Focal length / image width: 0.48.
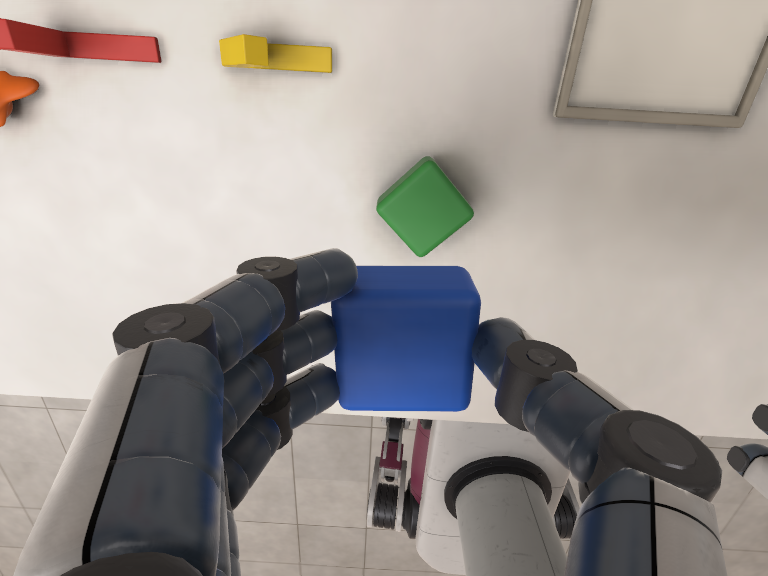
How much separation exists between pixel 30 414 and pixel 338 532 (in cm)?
129.8

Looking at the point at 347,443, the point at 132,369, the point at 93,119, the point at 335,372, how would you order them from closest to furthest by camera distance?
the point at 132,369, the point at 335,372, the point at 93,119, the point at 347,443

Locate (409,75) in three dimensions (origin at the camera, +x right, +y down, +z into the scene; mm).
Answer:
(16, -137, 246)

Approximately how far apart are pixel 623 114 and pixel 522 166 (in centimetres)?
6.6

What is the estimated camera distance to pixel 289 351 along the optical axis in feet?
0.380

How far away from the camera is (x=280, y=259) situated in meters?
0.110

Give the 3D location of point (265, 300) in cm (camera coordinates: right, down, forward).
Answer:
(-2.9, 0.3, 9.4)

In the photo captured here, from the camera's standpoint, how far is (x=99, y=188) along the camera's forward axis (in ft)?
0.930

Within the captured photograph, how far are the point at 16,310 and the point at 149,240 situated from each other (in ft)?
0.491

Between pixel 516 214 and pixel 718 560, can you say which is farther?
pixel 516 214

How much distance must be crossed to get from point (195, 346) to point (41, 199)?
32.1cm

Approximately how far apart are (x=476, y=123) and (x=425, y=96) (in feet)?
0.127

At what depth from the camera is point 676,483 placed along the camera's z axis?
7.3cm

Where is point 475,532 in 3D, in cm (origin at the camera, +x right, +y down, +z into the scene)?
(14.5, 38.7, 60.5)

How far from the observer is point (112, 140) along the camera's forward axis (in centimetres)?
26.9

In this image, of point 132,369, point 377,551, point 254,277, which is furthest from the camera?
point 377,551

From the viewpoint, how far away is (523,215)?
28.4cm

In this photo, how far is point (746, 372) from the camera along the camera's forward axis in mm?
340

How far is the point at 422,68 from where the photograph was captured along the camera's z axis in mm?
244

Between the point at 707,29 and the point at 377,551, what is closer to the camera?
the point at 707,29

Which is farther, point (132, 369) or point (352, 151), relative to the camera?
point (352, 151)

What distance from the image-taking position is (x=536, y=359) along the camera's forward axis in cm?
10.8

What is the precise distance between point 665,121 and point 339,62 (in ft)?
0.694
